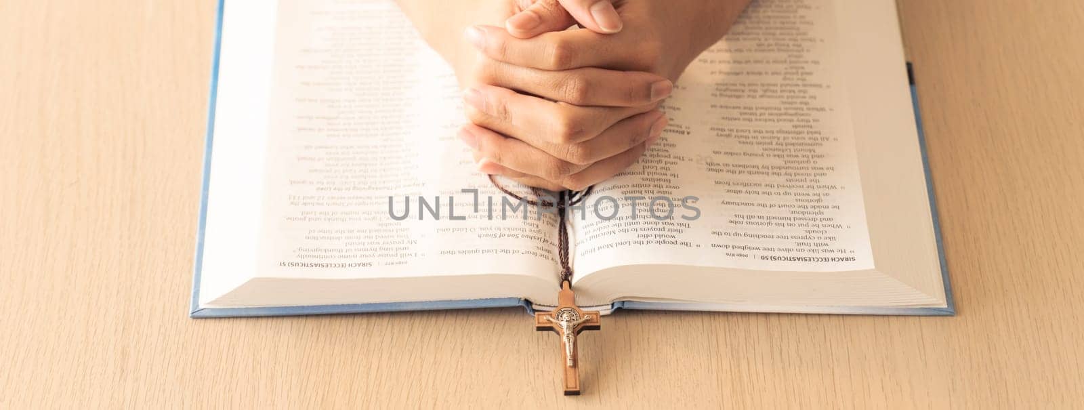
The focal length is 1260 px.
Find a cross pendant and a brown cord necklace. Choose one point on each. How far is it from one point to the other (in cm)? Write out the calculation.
Cross pendant: pixel (568, 332), depth ≈ 52.0 cm
Brown cord necklace: pixel (565, 296), depth ≈ 52.8 cm
Gap across the image ≈ 1.4 cm
Depth gap = 52.8 − 52.0 = 0.8 cm
Straight-line distance = √(gap across the image² + depth gap²) = √(1.4² + 0.8²) = 1.6 cm
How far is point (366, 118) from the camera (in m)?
0.576
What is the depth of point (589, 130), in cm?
52.4
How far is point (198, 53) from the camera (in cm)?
61.7
